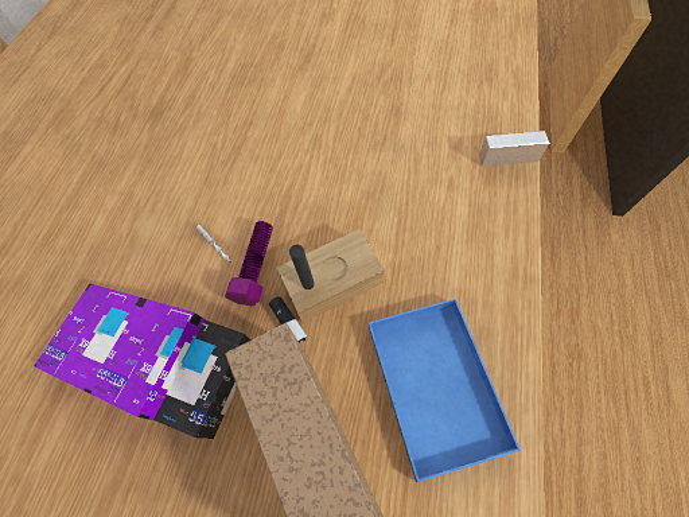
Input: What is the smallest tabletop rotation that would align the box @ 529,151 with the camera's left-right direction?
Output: ~4°
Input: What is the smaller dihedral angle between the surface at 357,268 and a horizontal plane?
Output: ~0°
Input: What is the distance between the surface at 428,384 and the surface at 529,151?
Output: ~28.2 centimetres
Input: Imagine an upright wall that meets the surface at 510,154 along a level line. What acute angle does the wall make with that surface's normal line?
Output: ~90°
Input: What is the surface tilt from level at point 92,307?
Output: ~17°
